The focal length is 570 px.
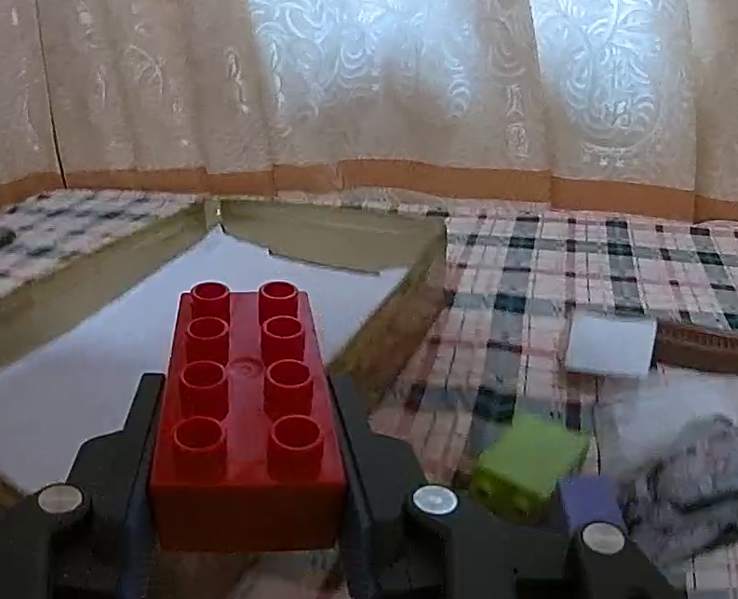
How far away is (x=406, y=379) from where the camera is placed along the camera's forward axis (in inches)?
11.89

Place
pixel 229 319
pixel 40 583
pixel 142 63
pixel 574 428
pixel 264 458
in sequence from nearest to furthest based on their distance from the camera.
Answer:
pixel 40 583
pixel 264 458
pixel 229 319
pixel 574 428
pixel 142 63

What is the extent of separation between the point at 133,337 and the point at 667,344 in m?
0.31

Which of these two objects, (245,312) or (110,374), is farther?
(110,374)

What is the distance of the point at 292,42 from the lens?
0.50 m

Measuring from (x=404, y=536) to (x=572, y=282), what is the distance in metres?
0.35

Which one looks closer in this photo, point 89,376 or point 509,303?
point 89,376

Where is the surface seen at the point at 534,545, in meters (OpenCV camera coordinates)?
(0.026, 0.037, 0.079)

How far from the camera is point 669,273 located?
0.40 m

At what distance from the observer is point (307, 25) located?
0.50 metres

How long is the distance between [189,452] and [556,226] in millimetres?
456

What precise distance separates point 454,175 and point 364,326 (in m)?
0.33

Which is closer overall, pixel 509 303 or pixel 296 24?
pixel 509 303

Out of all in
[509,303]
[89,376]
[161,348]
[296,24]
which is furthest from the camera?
[296,24]

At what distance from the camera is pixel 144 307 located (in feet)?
1.16

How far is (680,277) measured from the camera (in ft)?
1.28

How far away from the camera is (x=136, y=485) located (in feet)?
0.26

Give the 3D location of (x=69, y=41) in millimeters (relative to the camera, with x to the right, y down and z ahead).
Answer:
(-345, -306, 559)

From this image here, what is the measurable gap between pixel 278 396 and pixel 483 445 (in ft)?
0.57

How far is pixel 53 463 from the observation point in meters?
0.22

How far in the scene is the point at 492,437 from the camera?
256mm

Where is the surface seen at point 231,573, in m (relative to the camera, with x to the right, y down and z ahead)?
(-0.043, 0.097, 0.181)

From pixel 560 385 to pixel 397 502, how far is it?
0.23 m
